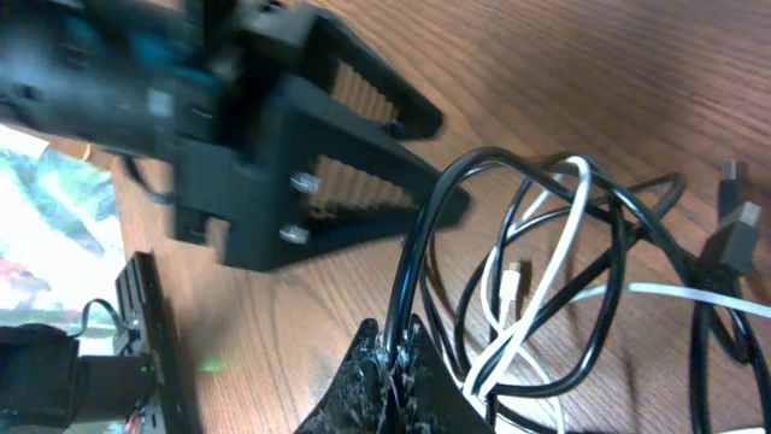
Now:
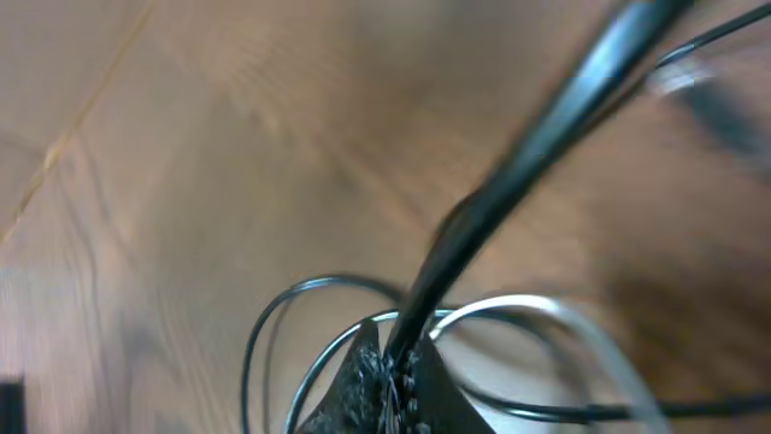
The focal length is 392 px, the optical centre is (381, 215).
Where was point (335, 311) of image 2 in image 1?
hidden
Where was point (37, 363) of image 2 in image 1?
[167, 242]
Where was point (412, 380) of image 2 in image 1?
on the gripper
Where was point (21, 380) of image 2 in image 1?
[151, 251]
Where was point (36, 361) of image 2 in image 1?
[166, 241]
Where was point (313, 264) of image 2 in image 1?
hidden
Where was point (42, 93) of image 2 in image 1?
hidden
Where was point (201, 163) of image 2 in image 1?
hidden
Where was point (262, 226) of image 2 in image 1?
hidden
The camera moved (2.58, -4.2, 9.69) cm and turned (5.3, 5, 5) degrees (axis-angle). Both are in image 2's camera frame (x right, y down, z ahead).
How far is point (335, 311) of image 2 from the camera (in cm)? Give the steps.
Same point in image 1: hidden, so can't triangulate
Depth by eye ≈ 22.1 cm
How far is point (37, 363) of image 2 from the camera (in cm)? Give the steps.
Same point in image 1: (167, 242)
Lens distortion: small
With the camera's turn undone = (167, 242) rotated by (-5.3, -5, -5) degrees = (122, 303)
Parallax in x = 122 − 37 = 85 px
Pixels from centre = 122 − 381 = -259 px
Depth = (focal length × move right − pixels from centre × move ahead) ÷ parallax = (392 × 2.58 − (-259) × 9.69) ÷ 85 = (1011.36 − (-2509.71)) ÷ 85 = 3521.07 ÷ 85 = 41.4 cm
